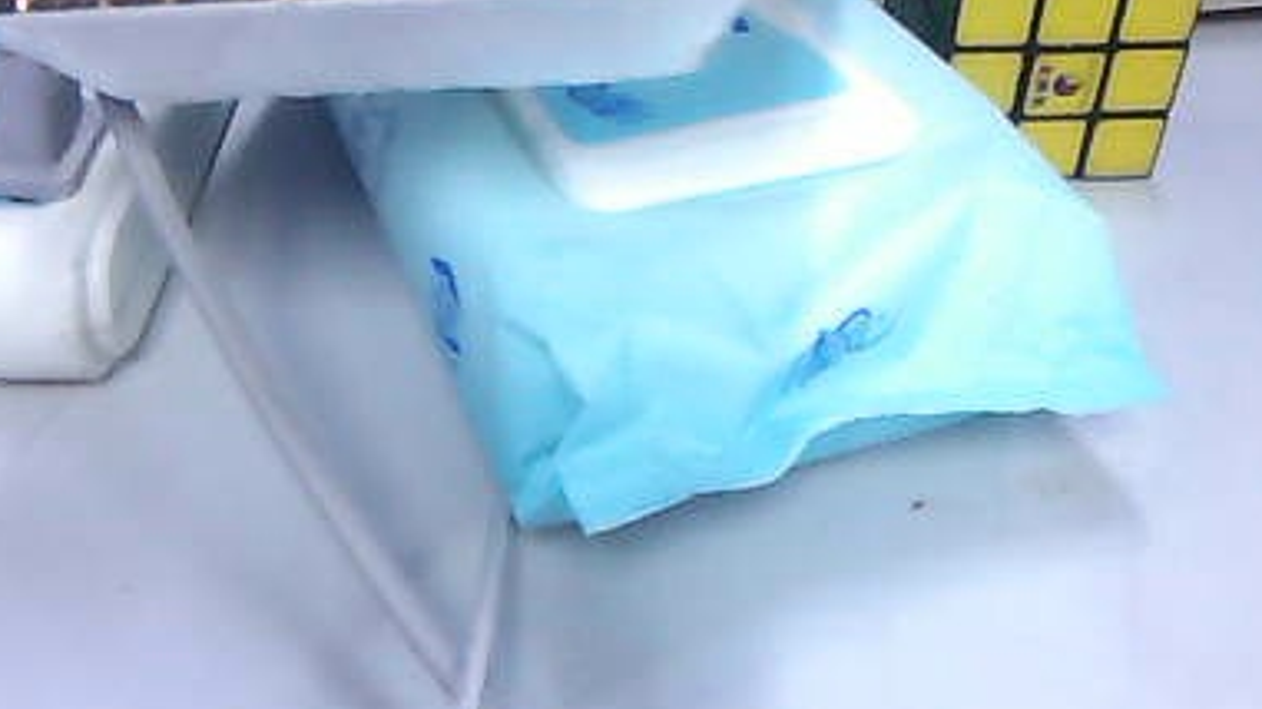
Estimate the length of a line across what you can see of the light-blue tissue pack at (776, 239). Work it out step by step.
True size ≈ 11.6 cm
Edge pixels: (436, 333), (1046, 165)
Size in the image = √((1046 − 436)² + (333 − 165)²) = 633 px
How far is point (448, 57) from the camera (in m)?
0.23
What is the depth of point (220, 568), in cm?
25.8
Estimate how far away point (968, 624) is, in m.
0.25
